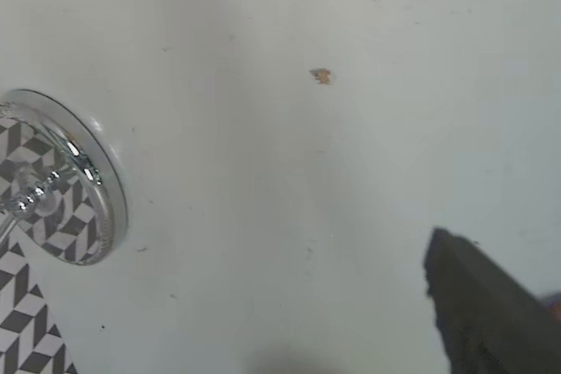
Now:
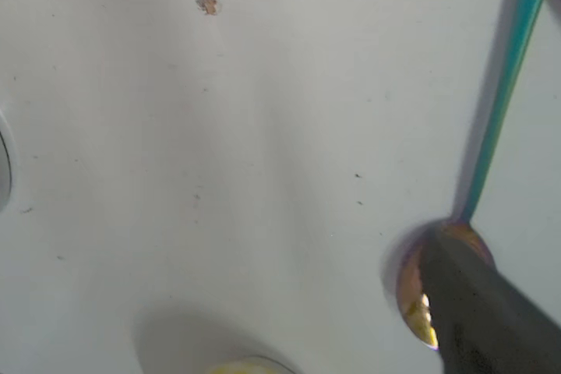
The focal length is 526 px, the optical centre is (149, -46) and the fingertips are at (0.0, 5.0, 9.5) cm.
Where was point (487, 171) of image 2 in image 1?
out of view
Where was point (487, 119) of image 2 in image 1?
out of view
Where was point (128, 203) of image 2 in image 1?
[242, 251]
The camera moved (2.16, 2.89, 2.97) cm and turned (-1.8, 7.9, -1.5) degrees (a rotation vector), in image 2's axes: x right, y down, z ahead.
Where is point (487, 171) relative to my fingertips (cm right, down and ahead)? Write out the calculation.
In image 1: out of view, so can't triangulate
Depth by eye: about 21.5 cm
Right of the camera: about 13.7 cm
Down from the camera: about 8.2 cm
Offset = (right, down, depth) - fingertips = (13.7, 8.2, 21.5) - (0.0, 5.0, 9.5) = (13.7, 3.2, 12.0) cm
Is that point where the fingertips would close? no
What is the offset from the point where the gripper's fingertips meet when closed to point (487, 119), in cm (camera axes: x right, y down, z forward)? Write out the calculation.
In image 1: out of view, so can't triangulate
Depth by eye: about 21.3 cm
Right of the camera: about 13.5 cm
Down from the camera: about 6.2 cm
Offset = (right, down, depth) - fingertips = (13.5, 6.2, 21.3) - (0.0, 5.0, 9.5) = (13.5, 1.2, 11.8) cm
Is that point where the fingertips would close? no
